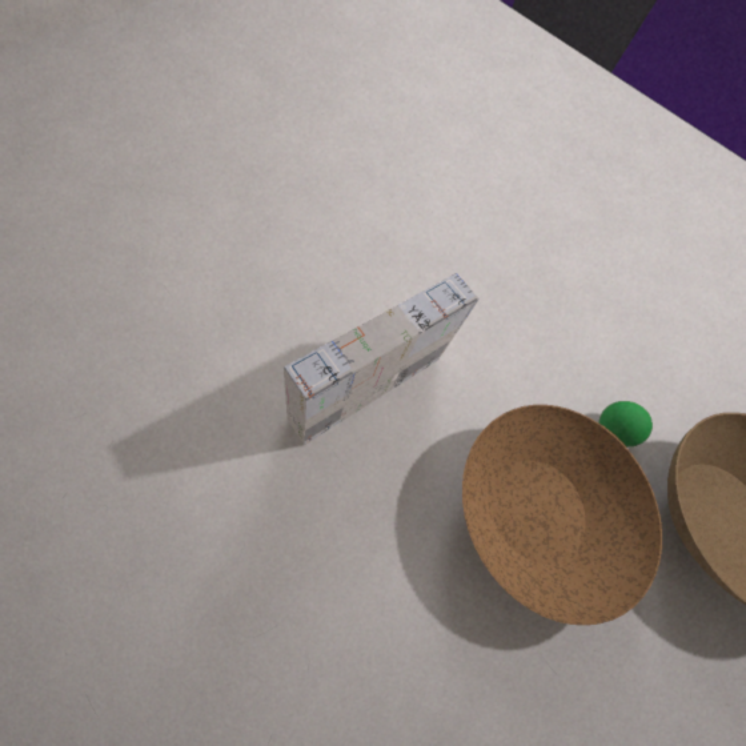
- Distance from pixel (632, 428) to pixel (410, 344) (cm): 22.1 cm
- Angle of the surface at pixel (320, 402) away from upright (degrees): 0 degrees
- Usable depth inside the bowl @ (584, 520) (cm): 3.8 cm
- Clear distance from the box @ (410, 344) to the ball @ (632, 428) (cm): 15.8 cm
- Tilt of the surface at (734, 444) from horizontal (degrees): 51 degrees
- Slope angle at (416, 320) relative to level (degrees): 0 degrees
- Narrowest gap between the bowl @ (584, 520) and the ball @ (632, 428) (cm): 2.0 cm
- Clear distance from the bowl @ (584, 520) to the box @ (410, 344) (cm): 7.6 cm
